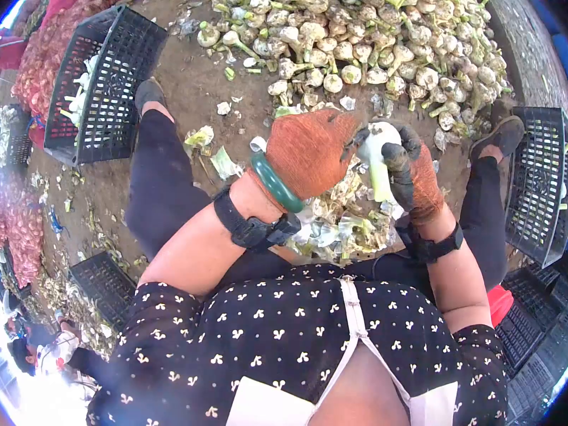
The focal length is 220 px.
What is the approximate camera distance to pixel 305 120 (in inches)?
6.77

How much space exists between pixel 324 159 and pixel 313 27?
15.76 inches

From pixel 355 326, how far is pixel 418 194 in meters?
0.159

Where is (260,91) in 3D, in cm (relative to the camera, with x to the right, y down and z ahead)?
(-5.8, -31.4, 49.7)

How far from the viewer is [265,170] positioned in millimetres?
197

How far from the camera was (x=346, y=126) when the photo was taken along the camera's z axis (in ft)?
0.568

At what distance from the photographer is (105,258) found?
634mm

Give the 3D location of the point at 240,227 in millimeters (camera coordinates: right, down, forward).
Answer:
(-42, 14, 207)

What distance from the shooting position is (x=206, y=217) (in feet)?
0.707

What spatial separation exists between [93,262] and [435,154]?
1217 mm

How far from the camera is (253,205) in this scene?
0.202 meters

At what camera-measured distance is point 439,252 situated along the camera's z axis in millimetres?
228

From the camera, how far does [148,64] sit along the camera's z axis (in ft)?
1.440

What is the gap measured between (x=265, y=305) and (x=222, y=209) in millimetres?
101

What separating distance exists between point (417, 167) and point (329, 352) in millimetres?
206

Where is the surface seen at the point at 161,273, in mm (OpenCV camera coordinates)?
(-134, 66, 205)

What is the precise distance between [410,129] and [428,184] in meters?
0.068

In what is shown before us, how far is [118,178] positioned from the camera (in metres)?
0.578
